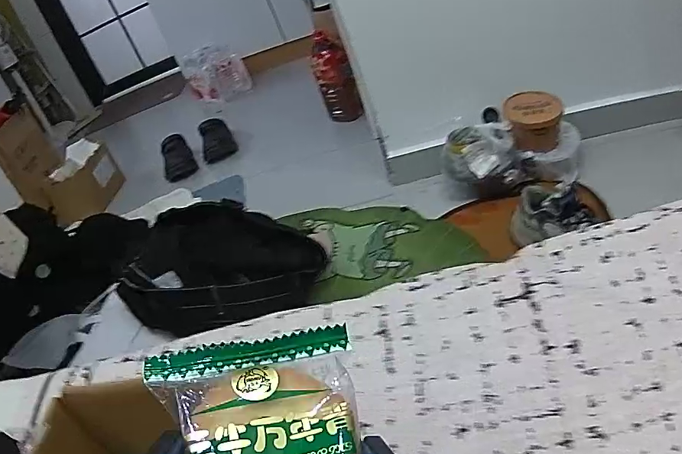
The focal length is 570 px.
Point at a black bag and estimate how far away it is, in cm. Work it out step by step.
Position in the image: (242, 265)
Opposite edges: (117, 288), (310, 239)
Span in the image = sqrt((310 - 117)**2 + (288 - 239)**2) = 199 px
Actual span ~ 39.0 cm
Depth = focal length * actual span / span in the image = 570 * 39.0 / 199 = 111.7 cm
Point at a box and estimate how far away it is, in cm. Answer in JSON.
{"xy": [86, 192], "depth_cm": 179.0}
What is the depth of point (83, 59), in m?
2.831
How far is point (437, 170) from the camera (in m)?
1.305
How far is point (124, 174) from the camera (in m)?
2.008
